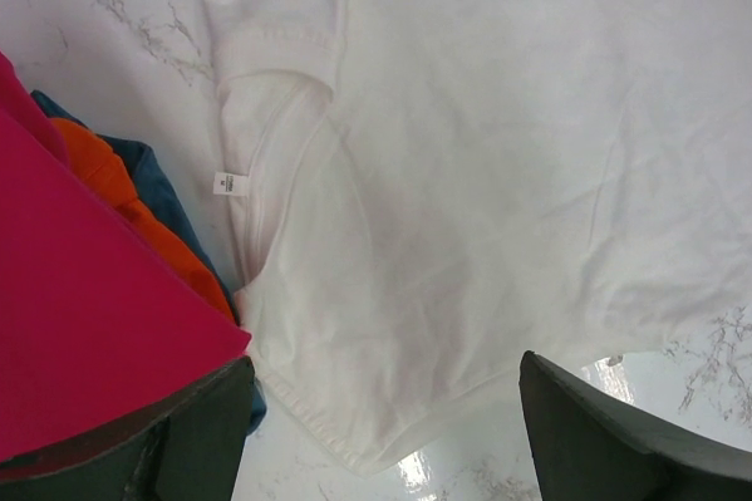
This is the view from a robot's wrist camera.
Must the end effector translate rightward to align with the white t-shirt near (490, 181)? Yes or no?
Yes
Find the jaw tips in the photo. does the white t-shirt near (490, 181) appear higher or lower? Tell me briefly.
In the photo, the white t-shirt near (490, 181) appears higher than the jaw tips.
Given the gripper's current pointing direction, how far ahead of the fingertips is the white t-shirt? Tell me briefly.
Roughly 6.9 in ahead of the tips.
